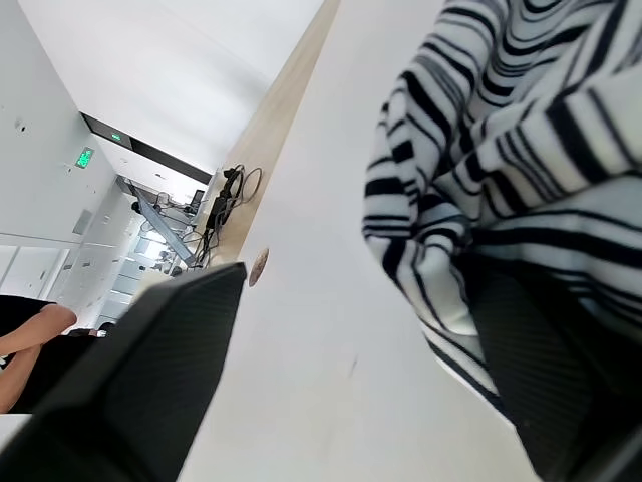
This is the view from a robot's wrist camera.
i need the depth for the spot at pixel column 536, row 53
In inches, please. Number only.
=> 3.6
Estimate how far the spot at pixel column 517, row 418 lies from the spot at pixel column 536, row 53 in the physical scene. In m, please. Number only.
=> 0.103
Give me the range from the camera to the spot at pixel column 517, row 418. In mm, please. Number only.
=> 68
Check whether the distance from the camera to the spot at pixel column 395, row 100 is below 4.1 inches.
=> Yep.
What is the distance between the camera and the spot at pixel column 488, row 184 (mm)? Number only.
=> 82
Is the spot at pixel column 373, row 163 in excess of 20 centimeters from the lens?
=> Nope.
